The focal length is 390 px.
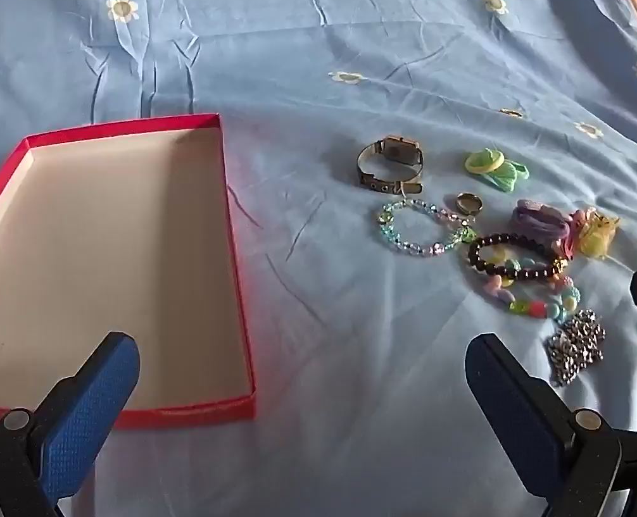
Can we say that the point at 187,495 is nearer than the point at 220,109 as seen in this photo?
Yes

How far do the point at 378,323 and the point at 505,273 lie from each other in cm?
9.4

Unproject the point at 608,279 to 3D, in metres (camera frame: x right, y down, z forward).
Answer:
(0.214, 0.020, 0.230)

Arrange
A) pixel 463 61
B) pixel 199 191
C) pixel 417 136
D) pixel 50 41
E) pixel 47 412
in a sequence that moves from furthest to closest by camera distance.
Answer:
pixel 463 61
pixel 50 41
pixel 417 136
pixel 199 191
pixel 47 412

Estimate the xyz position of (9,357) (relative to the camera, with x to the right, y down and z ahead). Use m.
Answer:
(-0.183, 0.065, 0.175)

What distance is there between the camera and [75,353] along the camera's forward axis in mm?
188

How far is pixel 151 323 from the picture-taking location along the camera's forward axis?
0.209m

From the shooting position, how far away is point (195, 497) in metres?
0.145

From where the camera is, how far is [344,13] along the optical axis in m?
0.488

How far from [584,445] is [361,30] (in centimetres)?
56.6

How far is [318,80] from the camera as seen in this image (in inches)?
17.48

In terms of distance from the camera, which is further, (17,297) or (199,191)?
(199,191)

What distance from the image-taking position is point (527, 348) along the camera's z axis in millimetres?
194

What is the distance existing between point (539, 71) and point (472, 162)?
371mm

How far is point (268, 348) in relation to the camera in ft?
0.674

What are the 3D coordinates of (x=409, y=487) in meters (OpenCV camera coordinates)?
(0.041, 0.102, 0.148)

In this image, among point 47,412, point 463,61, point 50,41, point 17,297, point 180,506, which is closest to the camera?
point 47,412

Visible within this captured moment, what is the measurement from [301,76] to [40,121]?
35.4 centimetres

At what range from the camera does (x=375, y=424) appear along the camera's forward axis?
17.2cm

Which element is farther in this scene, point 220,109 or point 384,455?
point 220,109

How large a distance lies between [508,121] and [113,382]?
1.423ft

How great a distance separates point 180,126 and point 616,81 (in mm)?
712

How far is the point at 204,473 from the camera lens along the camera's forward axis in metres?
0.155
